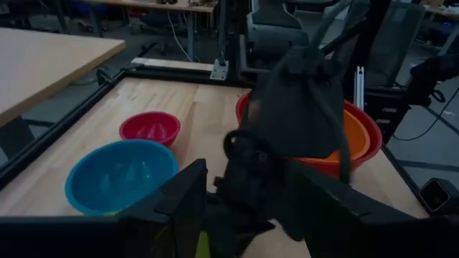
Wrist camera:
If we only count the gripper's forward direction, how far is the blue bowl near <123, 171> from the fingertips? approx. 23.8 centimeters
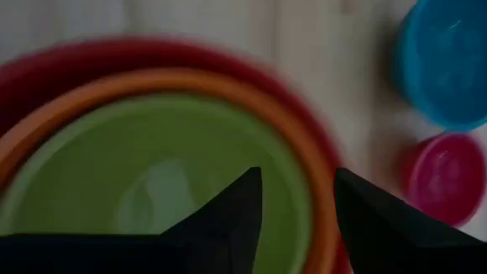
If we only count the gripper's forward direction, how far is the orange bowl near <140, 82> from the fingertips? approx. 5.4 centimeters
